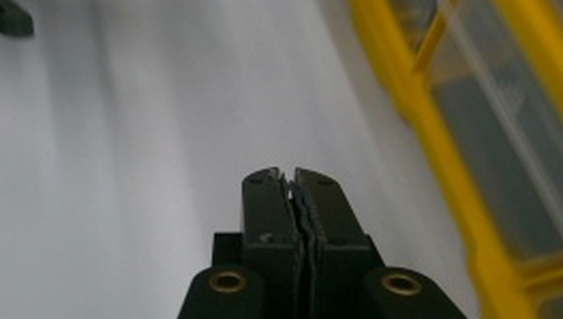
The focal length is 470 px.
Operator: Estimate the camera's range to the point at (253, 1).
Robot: 336 millimetres.
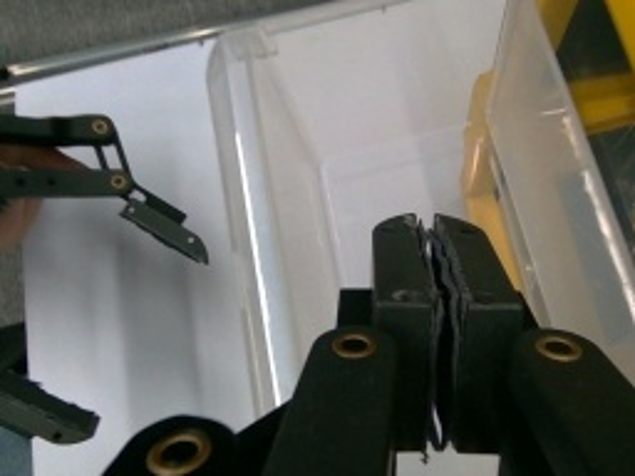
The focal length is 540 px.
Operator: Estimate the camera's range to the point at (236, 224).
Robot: 121 millimetres.
